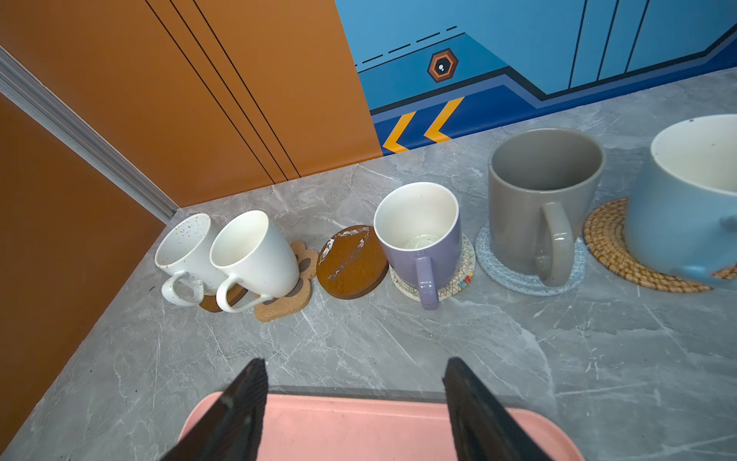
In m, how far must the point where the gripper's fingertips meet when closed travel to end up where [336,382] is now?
0.217

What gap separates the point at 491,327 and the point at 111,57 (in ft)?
2.348

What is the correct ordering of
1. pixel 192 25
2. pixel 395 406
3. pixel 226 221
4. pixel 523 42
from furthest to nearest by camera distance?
pixel 226 221
pixel 192 25
pixel 523 42
pixel 395 406

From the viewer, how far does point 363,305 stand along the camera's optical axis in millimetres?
326

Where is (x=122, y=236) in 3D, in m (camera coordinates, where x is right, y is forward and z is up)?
(-0.567, 0.618, -0.031)

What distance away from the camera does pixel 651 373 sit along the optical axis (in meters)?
0.201

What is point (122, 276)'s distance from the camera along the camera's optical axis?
0.599 metres

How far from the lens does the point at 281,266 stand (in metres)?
0.332

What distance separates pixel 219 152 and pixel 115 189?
28.5 cm

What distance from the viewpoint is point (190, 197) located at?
699mm

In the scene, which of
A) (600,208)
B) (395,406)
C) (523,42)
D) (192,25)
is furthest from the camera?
(192,25)

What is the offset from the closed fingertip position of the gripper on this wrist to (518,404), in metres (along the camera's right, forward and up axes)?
(0.134, 0.123, -0.093)

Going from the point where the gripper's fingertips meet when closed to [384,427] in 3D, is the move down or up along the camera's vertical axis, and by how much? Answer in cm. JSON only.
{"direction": "down", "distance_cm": 12.5}

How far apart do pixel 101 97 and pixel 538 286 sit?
0.800 metres

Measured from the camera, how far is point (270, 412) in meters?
0.281

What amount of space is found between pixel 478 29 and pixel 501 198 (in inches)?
11.58

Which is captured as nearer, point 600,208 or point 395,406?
point 395,406

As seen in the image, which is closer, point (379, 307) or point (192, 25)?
point (379, 307)

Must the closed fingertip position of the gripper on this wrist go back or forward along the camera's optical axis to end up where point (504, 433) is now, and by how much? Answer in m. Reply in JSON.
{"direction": "back", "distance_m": 0.033}

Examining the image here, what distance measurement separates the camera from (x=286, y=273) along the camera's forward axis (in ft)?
1.122

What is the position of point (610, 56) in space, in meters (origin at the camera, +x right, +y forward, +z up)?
(0.375, 0.386, 0.233)

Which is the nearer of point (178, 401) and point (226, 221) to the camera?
point (178, 401)

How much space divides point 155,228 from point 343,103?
60.5cm

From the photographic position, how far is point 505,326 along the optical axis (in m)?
0.256

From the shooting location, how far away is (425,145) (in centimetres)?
51.8

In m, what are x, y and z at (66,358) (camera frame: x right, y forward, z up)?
(-0.547, 0.482, -0.237)

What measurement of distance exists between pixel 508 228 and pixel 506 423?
20.8 cm
